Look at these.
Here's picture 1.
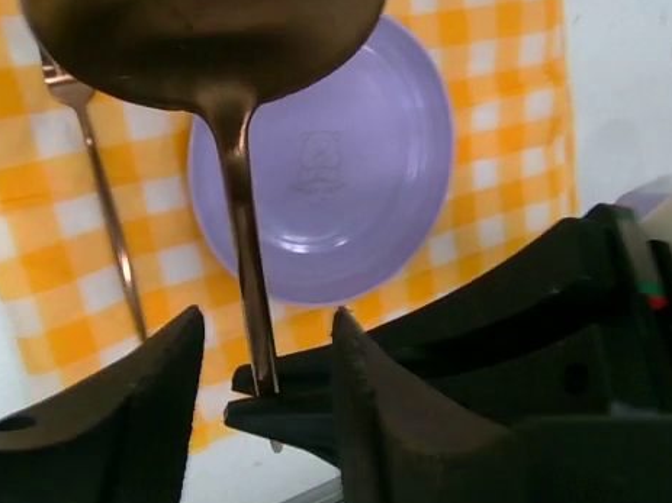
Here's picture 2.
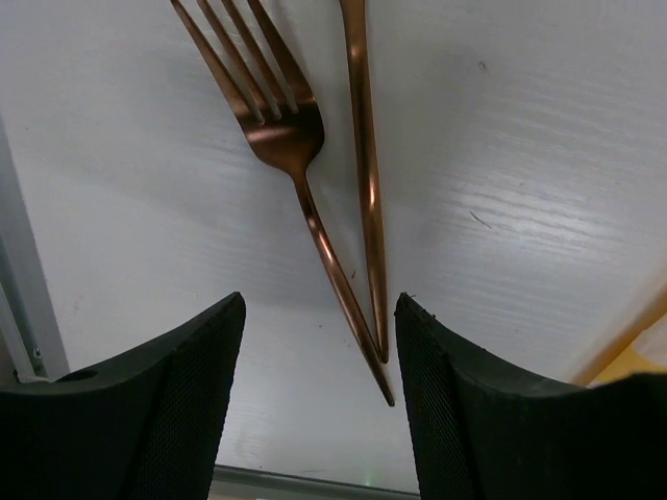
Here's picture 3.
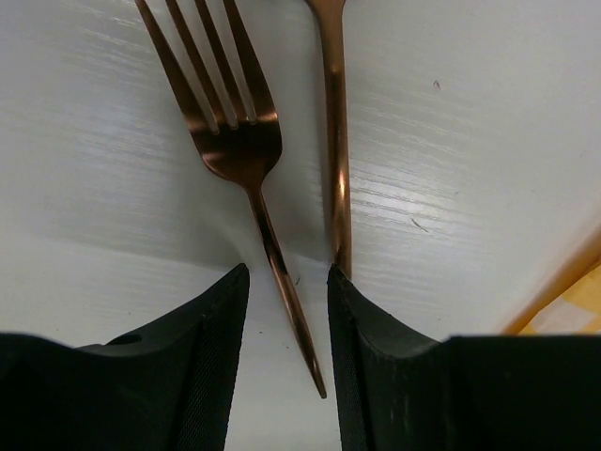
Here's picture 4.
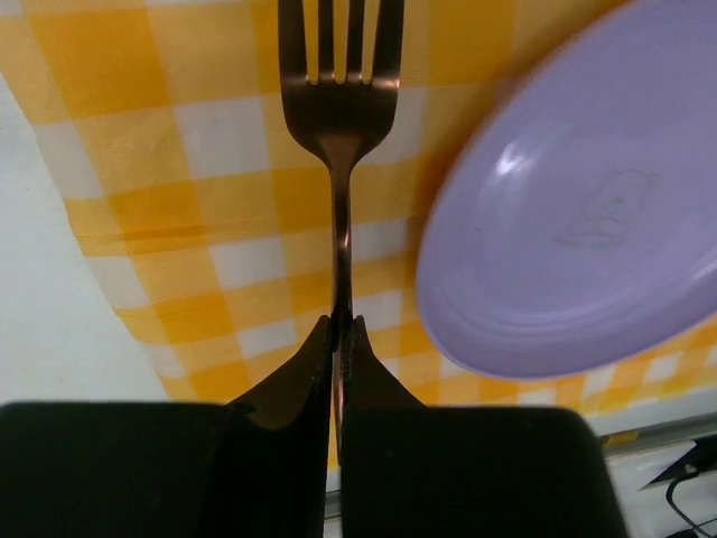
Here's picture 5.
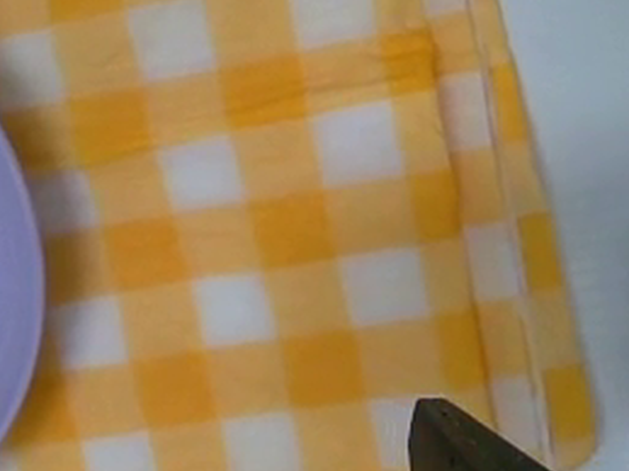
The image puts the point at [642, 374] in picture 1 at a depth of 5 inches.
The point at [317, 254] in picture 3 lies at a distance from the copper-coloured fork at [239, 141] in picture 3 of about 2 inches.
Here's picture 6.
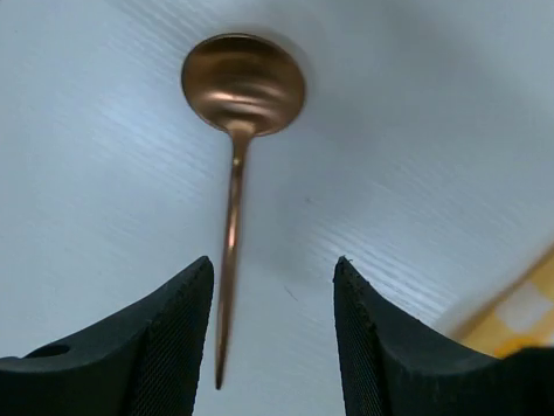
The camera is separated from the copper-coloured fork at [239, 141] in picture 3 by 4 inches.
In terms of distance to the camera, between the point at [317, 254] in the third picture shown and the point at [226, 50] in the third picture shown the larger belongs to the point at [317, 254] in the third picture shown.
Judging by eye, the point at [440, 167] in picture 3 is 5 inches from the camera.
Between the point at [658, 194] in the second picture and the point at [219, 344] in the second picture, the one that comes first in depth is the point at [219, 344] in the second picture.
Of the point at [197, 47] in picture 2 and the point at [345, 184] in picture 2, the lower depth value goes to the point at [197, 47] in picture 2.
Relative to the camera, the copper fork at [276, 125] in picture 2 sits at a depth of 5 inches.
